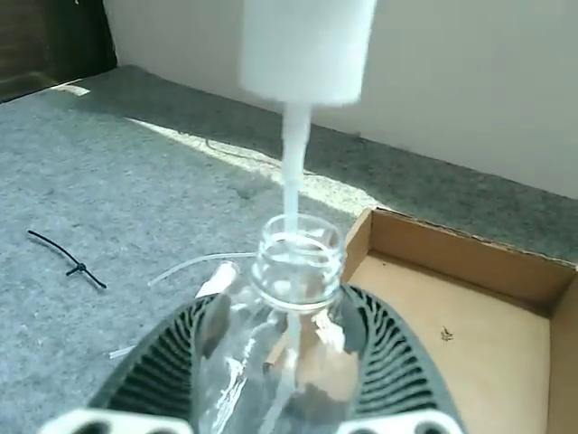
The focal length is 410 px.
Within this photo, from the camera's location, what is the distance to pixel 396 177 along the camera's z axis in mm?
432

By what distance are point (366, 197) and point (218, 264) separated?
0.16m

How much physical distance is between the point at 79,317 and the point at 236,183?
0.19 metres

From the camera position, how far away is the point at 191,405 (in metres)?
0.09

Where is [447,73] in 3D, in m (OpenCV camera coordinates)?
(0.150, -0.145, 0.413)

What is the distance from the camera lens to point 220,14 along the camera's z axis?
20.97 inches

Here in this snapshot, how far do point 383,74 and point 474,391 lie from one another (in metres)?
0.33

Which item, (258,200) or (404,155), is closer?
(258,200)

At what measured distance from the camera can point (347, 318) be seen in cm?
10.3

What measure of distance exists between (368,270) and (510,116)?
222 millimetres

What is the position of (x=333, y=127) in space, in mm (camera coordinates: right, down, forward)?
(44, -116, 519)

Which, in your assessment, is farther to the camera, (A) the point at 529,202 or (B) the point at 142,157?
(B) the point at 142,157

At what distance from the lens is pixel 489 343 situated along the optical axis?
0.27 m

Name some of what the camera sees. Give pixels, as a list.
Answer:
- clear bottle [291,307]
- black cable tie [80,267]
- thin clear tube [181,267]

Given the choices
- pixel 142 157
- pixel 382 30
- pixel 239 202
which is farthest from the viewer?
pixel 142 157

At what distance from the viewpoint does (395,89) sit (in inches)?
17.80

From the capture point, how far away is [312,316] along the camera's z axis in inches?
3.95

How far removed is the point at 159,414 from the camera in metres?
0.08
